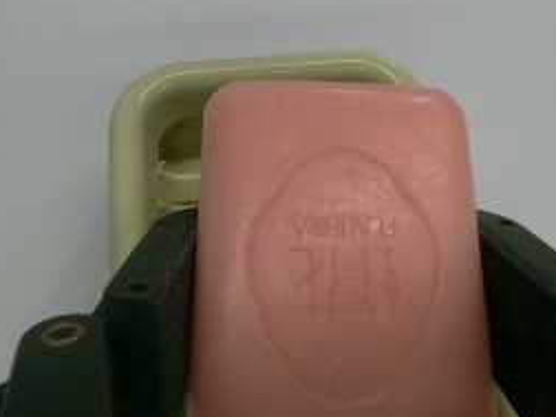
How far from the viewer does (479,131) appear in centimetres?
16.7

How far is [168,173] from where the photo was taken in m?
0.131

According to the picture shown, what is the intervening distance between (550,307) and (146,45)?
152 millimetres

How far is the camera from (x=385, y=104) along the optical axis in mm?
88

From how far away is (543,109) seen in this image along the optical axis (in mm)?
173

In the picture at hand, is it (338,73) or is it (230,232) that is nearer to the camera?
(230,232)

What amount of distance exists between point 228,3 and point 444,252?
0.462ft

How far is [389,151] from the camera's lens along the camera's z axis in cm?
8.5

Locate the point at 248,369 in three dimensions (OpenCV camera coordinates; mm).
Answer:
(-5, 25, 74)

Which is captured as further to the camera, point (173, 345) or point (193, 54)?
point (193, 54)

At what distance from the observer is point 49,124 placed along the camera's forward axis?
15.4cm

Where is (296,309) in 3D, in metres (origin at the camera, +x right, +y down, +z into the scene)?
(0.003, 0.016, 0.077)

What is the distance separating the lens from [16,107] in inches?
6.14

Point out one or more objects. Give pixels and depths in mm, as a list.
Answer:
- pink soap bar [343,283]: 78 mm
- pale green soap dish [146,131]: 124 mm

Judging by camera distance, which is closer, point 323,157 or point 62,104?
point 323,157

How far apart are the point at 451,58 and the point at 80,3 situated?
0.139 metres

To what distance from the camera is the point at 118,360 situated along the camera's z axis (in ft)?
0.227

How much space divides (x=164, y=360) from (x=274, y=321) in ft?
0.059
